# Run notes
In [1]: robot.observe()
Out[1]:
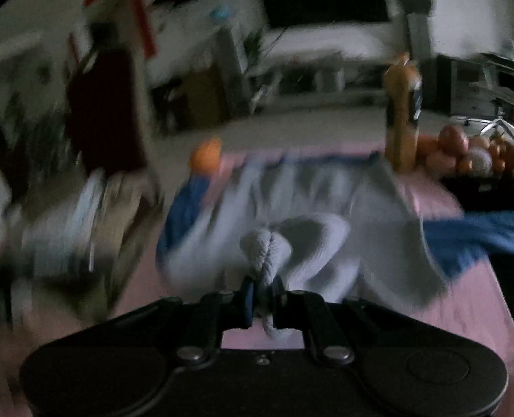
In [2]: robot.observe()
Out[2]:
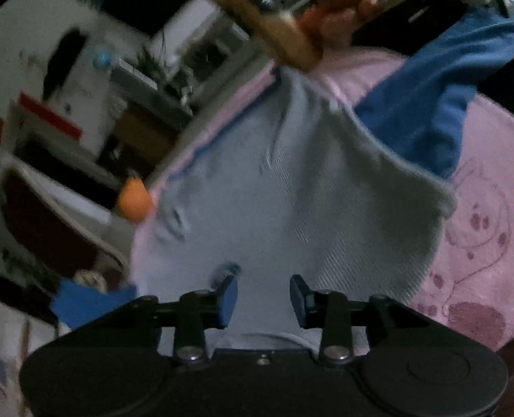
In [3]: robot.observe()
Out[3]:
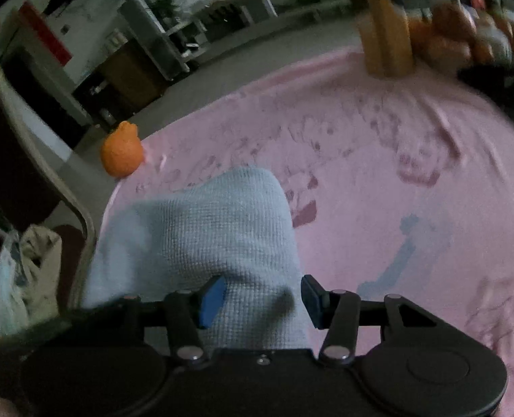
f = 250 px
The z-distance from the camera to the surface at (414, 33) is 0.270 m.
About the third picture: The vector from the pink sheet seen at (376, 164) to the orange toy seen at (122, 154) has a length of 0.437 m.
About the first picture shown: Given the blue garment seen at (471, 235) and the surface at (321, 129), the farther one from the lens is the surface at (321, 129).
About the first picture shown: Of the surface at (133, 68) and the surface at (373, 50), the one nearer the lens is the surface at (133, 68).
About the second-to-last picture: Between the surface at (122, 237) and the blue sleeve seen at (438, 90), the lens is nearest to the blue sleeve seen at (438, 90).
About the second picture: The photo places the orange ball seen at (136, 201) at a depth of 0.594 m.
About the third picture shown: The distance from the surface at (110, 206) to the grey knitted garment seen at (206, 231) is 0.386 m.
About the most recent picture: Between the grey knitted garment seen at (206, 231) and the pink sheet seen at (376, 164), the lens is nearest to the grey knitted garment.
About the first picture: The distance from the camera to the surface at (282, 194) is 0.538 m.
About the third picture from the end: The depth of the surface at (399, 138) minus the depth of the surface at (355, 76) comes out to -1.546 m.
